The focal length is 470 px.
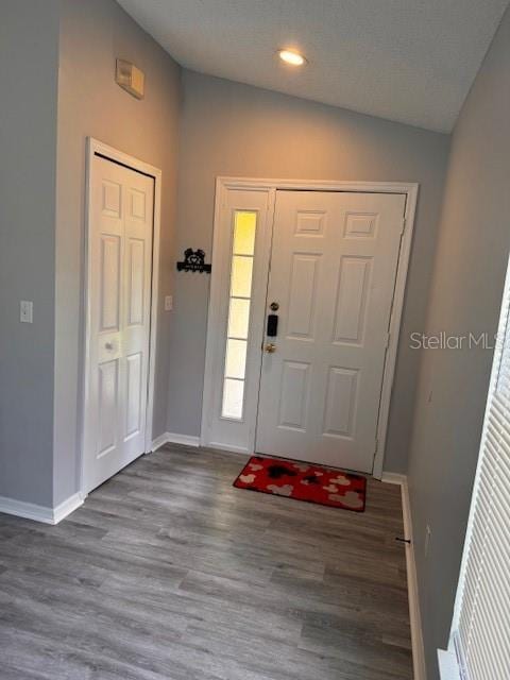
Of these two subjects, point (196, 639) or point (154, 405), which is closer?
point (196, 639)

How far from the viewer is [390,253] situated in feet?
10.6

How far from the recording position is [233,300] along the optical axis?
11.7 feet

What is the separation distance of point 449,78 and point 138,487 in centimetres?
289

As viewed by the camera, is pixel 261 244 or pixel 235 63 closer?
pixel 235 63

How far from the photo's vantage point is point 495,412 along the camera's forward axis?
3.80 feet

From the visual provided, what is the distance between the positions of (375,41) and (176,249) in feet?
6.57

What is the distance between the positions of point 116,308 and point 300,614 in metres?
1.97

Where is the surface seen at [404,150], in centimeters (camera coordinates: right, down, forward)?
(100, -127, 311)

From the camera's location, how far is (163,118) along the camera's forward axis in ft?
10.5

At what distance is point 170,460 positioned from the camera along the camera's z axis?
3.46 meters

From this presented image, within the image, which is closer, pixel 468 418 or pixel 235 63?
pixel 468 418

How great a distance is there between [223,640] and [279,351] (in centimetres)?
203

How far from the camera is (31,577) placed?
6.93 feet

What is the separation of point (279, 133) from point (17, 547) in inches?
118

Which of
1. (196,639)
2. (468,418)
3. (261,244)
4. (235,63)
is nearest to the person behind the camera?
(468,418)

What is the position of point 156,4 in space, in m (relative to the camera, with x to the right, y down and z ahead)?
(-0.51, -1.74, 2.41)

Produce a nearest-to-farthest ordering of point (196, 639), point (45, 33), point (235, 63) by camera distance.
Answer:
point (196, 639) < point (45, 33) < point (235, 63)

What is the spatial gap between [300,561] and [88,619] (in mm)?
1044

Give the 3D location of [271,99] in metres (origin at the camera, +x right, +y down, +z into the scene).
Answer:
(0.11, -1.68, 3.24)

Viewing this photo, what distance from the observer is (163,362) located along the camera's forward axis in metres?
3.62

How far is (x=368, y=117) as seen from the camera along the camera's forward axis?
10.2ft

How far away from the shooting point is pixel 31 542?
236cm
